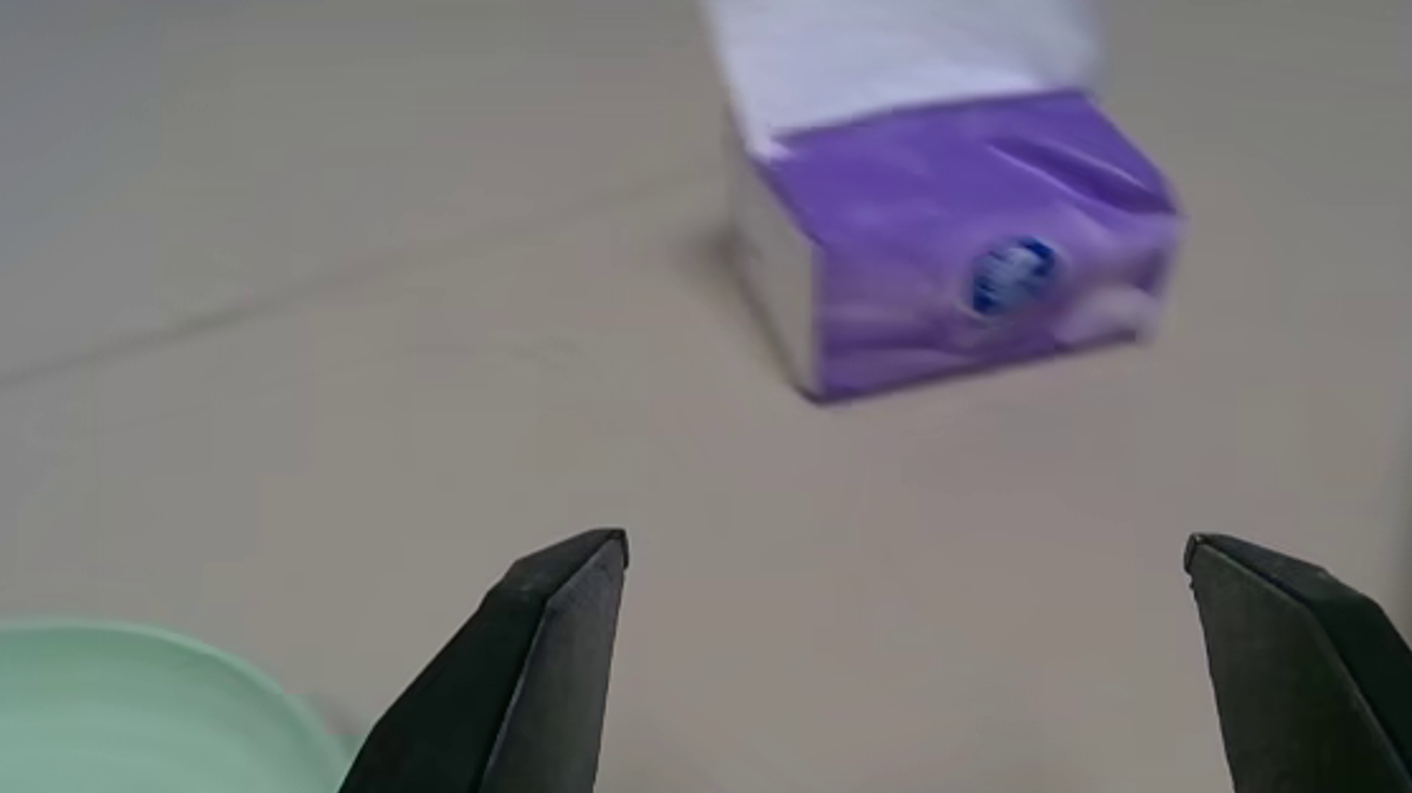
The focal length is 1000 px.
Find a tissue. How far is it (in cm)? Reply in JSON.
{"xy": [944, 211], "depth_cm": 27.7}
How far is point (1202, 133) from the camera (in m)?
0.452
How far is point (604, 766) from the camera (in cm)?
21.5
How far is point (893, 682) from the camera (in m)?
0.231
